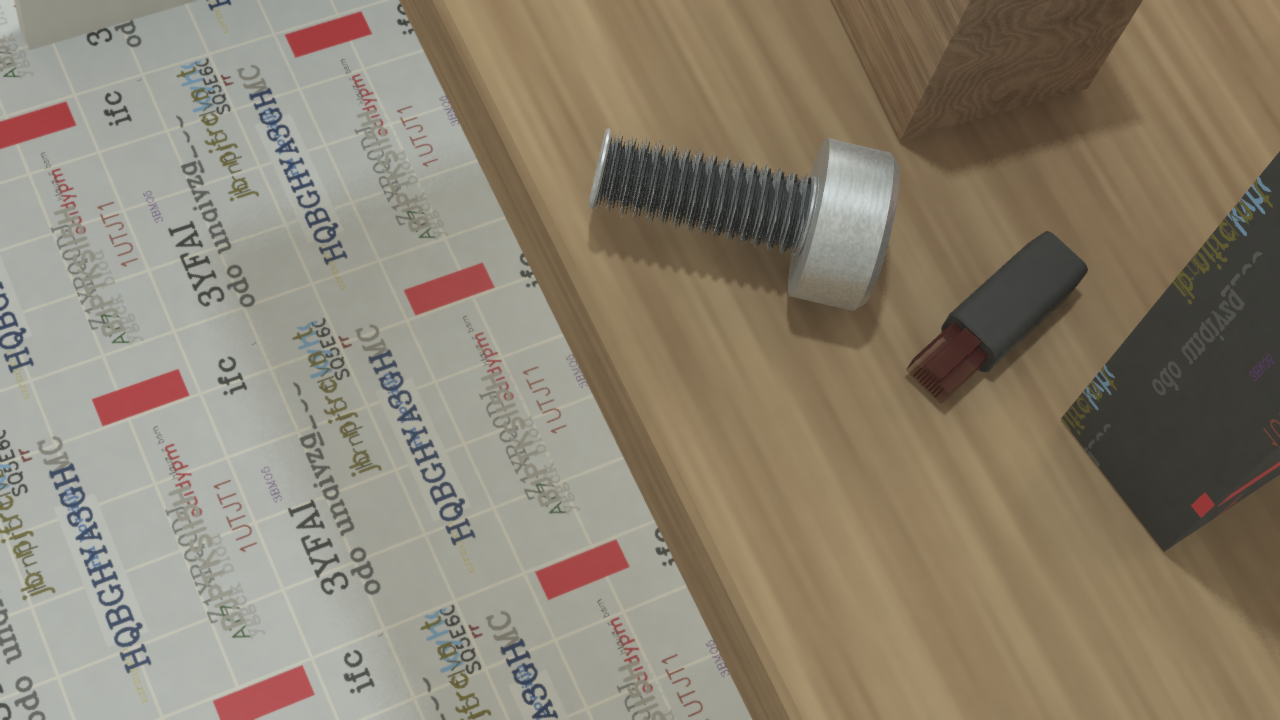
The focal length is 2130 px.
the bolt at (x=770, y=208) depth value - 49.1 cm
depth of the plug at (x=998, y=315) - 50.3 cm
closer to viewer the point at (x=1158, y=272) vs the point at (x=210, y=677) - The point at (x=1158, y=272)
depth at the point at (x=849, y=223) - 48.0 cm
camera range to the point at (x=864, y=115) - 53.6 cm
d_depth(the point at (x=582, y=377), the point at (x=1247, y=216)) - 99.7 cm
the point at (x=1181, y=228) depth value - 53.5 cm
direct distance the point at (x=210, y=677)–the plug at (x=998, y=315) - 88.1 cm
